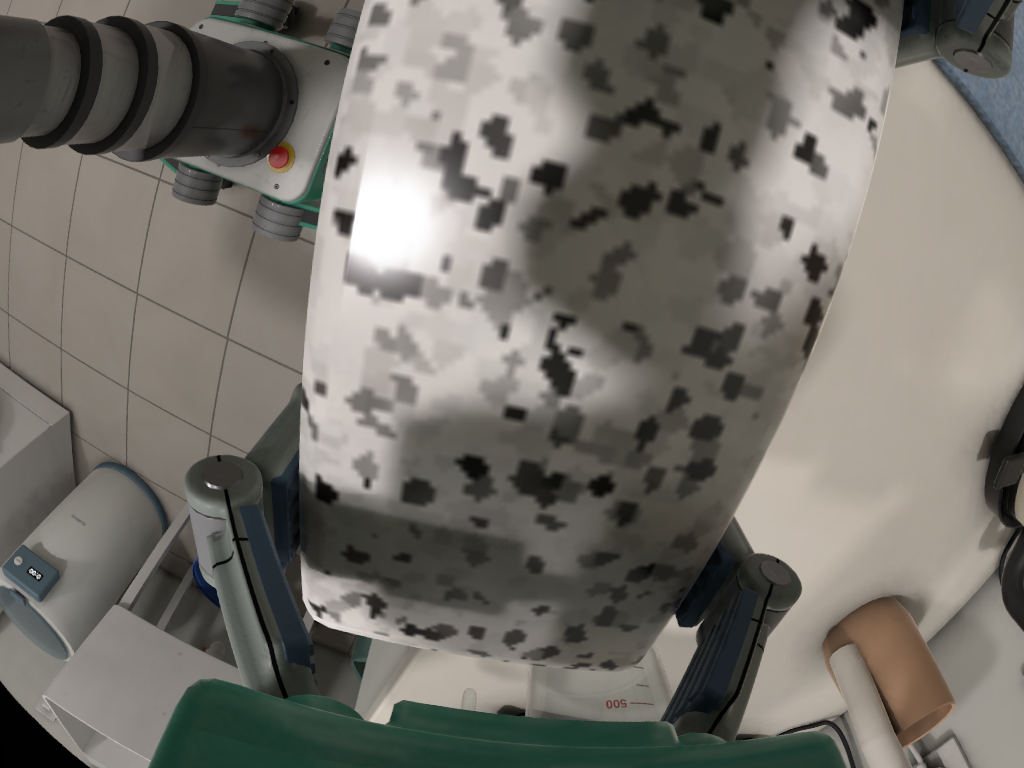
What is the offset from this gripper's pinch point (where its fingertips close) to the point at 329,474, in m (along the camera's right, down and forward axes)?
(-0.030, -0.006, -0.045)

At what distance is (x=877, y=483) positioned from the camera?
0.886 ft

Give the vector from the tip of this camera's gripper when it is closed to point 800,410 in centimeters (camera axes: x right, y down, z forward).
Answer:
(16.2, -0.7, 12.1)

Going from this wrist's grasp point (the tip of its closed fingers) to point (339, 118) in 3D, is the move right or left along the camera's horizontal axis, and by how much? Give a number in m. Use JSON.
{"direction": "left", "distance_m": 0.023}

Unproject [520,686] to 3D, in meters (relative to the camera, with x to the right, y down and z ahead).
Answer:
(0.007, 0.245, 0.354)

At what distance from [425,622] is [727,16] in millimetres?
120

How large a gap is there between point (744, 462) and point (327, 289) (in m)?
0.073

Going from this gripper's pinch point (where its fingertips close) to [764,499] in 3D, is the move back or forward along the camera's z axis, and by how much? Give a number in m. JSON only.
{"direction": "forward", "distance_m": 0.147}

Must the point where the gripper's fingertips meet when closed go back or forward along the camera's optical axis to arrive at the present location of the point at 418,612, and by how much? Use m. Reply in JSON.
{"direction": "back", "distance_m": 0.031}

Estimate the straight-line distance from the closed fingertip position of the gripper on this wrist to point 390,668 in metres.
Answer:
0.476

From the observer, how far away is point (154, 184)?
0.980 metres

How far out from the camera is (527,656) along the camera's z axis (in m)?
0.101

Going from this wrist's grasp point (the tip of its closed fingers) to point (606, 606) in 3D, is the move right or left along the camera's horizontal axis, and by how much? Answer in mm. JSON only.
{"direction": "right", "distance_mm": 21}

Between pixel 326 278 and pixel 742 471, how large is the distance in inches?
2.95

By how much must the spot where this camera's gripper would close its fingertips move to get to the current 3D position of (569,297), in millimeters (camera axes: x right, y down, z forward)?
(10, -34, -57)

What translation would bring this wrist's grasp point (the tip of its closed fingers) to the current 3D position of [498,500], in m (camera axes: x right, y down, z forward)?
(-0.001, -0.002, -0.043)

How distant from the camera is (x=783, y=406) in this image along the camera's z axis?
7.6 centimetres

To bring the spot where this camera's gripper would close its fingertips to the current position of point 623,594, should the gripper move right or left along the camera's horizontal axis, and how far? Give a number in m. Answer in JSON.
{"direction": "right", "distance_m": 0.024}

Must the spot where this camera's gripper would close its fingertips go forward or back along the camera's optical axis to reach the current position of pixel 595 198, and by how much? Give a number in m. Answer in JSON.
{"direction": "back", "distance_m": 0.063}

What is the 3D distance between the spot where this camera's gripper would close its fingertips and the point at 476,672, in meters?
0.301
